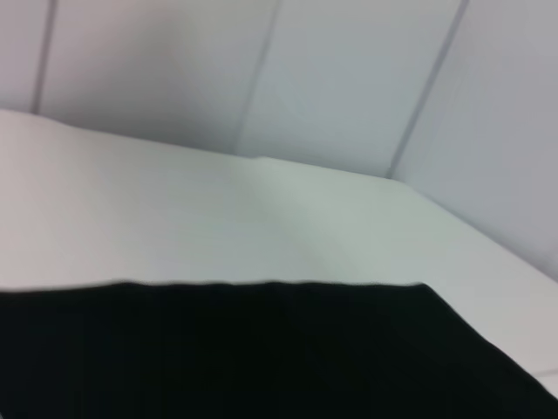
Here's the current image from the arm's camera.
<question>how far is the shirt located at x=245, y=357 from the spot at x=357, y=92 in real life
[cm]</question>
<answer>Measured point to point, the spot at x=357, y=92 and the shirt located at x=245, y=357 are 74.5 cm apart.</answer>
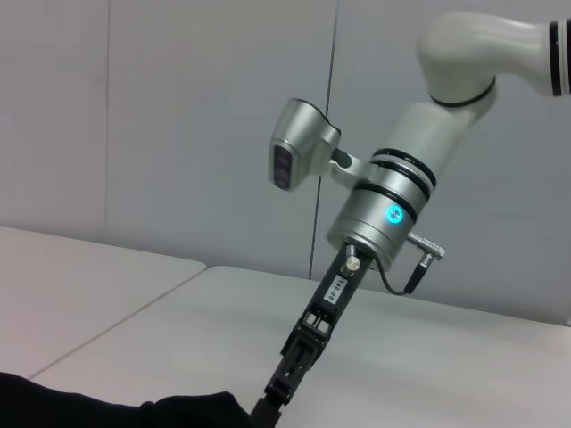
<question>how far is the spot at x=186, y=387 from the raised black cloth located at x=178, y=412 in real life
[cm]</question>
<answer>Measured point to point, the raised black cloth located at x=178, y=412 and the spot at x=186, y=387 are 6.1 cm apart.</answer>
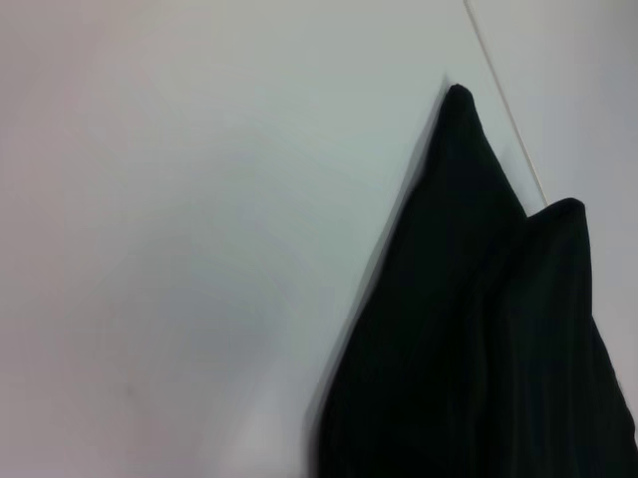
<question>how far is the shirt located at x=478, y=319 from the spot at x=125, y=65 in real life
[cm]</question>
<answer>Measured point to point, the spot at x=125, y=65 and the shirt located at x=478, y=319 are 16.5 cm apart.</answer>
